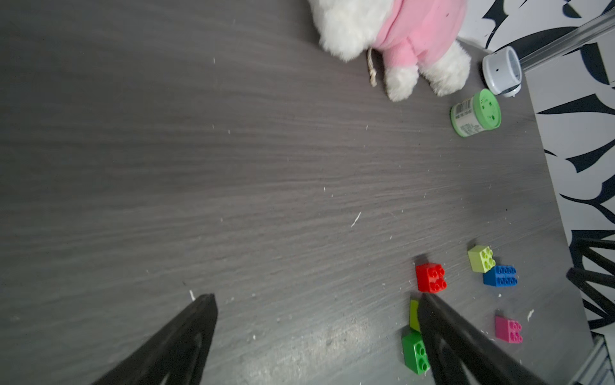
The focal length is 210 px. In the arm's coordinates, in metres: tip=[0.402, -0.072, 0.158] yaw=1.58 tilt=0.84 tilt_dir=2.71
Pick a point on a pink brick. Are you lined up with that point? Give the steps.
Pink brick: at (507, 326)
Where the gripper would land, going straight down: (255, 275)
Error right in the image ≈ 0.411 m
Error up in the image ≈ -0.094 m
Image right, in the arm's axes = (cos(yaw), sin(yaw)) = (cos(1.58), sin(1.58)) = (-0.009, 1.000)
Image up, in the arm's axes = (-sin(yaw), cos(yaw)) = (-1.000, -0.009)
Move = error right · image right + error up · image up = 0.411 · (-0.009, 1.000) + (-0.094) · (-1.000, -0.009) = (0.090, 0.412) m
Target = tip + move = (0.402, -0.072) + (0.090, 0.412) = (0.492, 0.340) m
Distance to move = √(0.090² + 0.412²) = 0.422 m
Lined up (within 0.02 m)? 0.422 ≥ 0.02, so no
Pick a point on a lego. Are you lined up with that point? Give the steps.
Lego: at (430, 271)
Where the gripper would land, going straight down: (255, 275)
Error right in the image ≈ 0.228 m
Error up in the image ≈ -0.005 m
Image right, in the arm's axes = (cos(yaw), sin(yaw)) = (cos(1.58), sin(1.58)) = (-0.009, 1.000)
Image up, in the arm's axes = (-sin(yaw), cos(yaw)) = (-1.000, -0.009)
Move = error right · image right + error up · image up = 0.228 · (-0.009, 1.000) + (-0.005) · (-1.000, -0.009) = (0.003, 0.228) m
Target = tip + move = (0.402, -0.072) + (0.003, 0.228) = (0.405, 0.156) m
Distance to move = √(0.003² + 0.228²) = 0.228 m
Lined up (within 0.02 m)? 0.228 ≥ 0.02, so no
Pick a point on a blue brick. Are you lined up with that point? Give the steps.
Blue brick: at (498, 277)
Where the gripper would land, going straight down: (255, 275)
Error right in the image ≈ 0.400 m
Error up in the image ≈ -0.022 m
Image right, in the arm's axes = (cos(yaw), sin(yaw)) = (cos(1.58), sin(1.58)) = (-0.009, 1.000)
Image up, in the arm's axes = (-sin(yaw), cos(yaw)) = (-1.000, -0.009)
Move = error right · image right + error up · image up = 0.400 · (-0.009, 1.000) + (-0.022) · (-1.000, -0.009) = (0.018, 0.400) m
Target = tip + move = (0.402, -0.072) + (0.018, 0.400) = (0.420, 0.328) m
Distance to move = √(0.018² + 0.400²) = 0.400 m
Lined up (within 0.02 m)? 0.400 ≥ 0.02, so no
